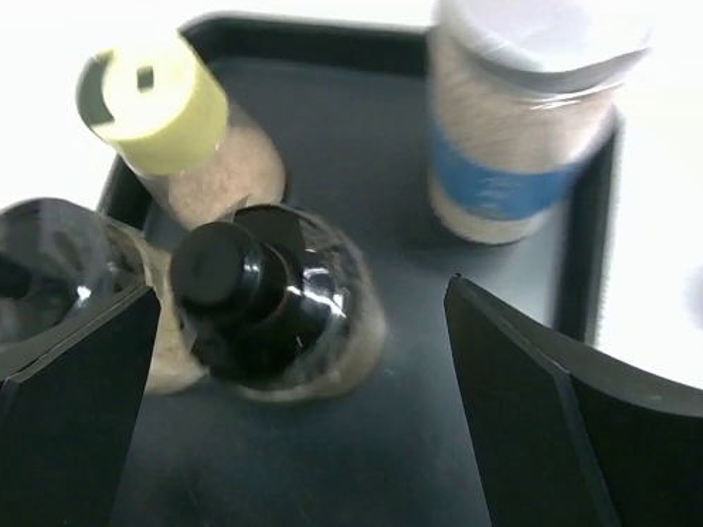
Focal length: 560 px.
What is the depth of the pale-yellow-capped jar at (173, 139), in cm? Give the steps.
Physical size ≈ 4.7 cm
Endpoints: (135, 173), (226, 95)
Size in the image = √((226 − 135)² + (173 − 95)²) = 120 px
Depth = focal length × physical size ÷ size in the image = 560 × 4.7 ÷ 120 = 21.9 cm
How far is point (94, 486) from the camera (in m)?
0.11
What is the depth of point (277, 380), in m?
0.17
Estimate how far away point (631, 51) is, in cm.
12.5
